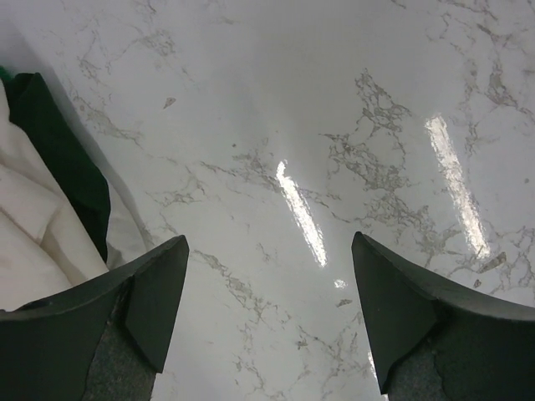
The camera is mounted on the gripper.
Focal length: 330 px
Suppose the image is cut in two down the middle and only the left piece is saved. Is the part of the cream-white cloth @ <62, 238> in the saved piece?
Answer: yes
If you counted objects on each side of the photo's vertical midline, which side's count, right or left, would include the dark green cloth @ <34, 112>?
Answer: left
